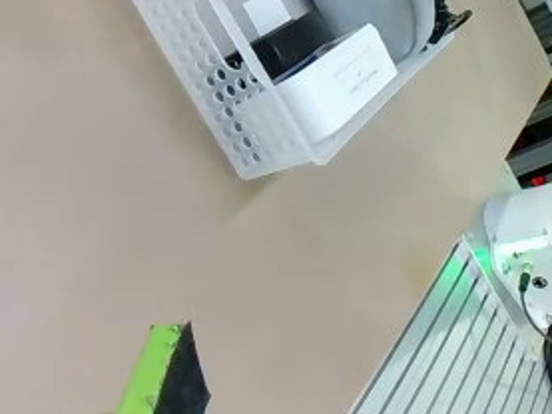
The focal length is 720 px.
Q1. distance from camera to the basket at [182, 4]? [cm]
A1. 45.0

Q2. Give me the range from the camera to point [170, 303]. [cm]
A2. 43.4

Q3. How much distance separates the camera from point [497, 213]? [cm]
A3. 102.3

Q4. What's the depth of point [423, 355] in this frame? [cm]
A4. 84.0

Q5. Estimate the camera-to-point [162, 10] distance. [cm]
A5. 46.5

